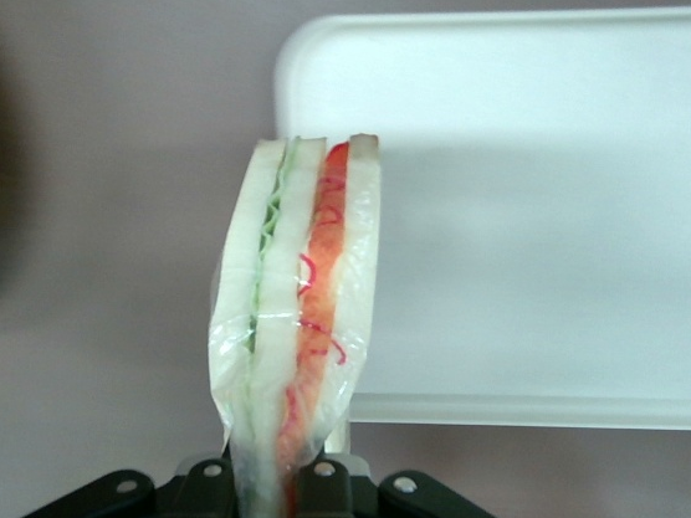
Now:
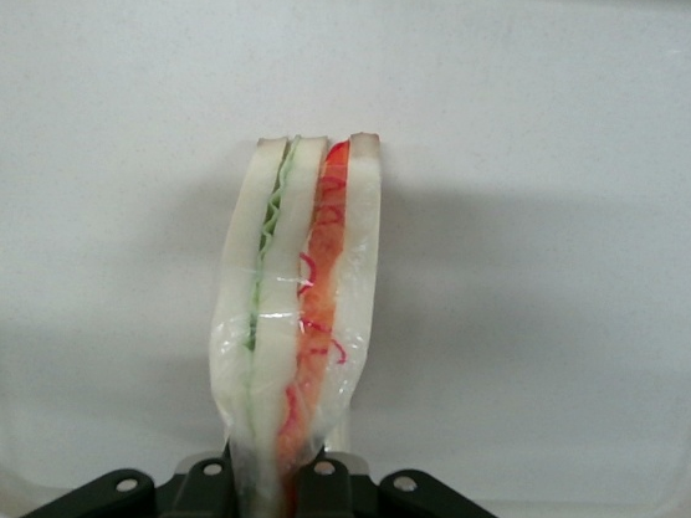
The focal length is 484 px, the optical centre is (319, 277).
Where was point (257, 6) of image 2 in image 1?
[530, 51]
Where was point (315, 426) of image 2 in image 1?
moved
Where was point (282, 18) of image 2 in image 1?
[547, 57]
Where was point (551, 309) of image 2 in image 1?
out of view
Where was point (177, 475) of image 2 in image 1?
on the gripper
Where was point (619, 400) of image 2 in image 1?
out of view
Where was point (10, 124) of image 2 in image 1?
hidden
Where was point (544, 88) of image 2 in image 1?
out of view
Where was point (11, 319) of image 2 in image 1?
hidden
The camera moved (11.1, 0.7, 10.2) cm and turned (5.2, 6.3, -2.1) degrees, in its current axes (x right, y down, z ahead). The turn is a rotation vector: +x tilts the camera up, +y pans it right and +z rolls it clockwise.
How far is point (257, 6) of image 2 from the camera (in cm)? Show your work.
In image 1: (530, 51)
Lens distortion: small
With the camera's turn undone = (530, 51) rotated by (-5.2, -6.3, 2.1) degrees = (470, 116)
Shift in x = 470 - 257 = 213 px
Pixels from centre = 470 - 319 = 151 px
Depth = (focal length * move right - pixels from centre * move ahead) / shift = (484 * 11.1 - 151 * 10.2) / 213 = (5372.4 - 1540.2) / 213 = 3832.2 / 213 = 18.0 cm
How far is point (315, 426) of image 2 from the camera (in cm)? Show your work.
In image 1: it moved, so can't triangulate
Depth by eye: about 12.2 cm
